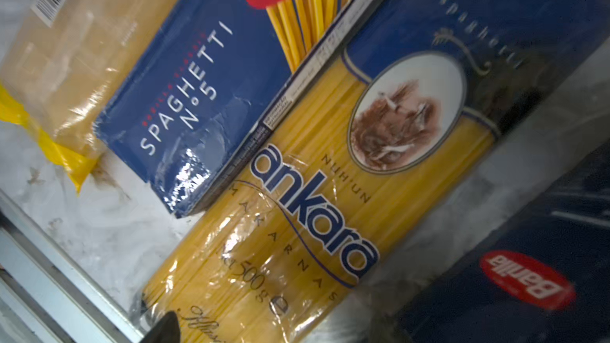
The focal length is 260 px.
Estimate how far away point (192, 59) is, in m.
0.122
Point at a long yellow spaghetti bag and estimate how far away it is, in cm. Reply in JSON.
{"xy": [449, 64], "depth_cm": 11.3}
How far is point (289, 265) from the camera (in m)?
0.126
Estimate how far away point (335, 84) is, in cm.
12.1
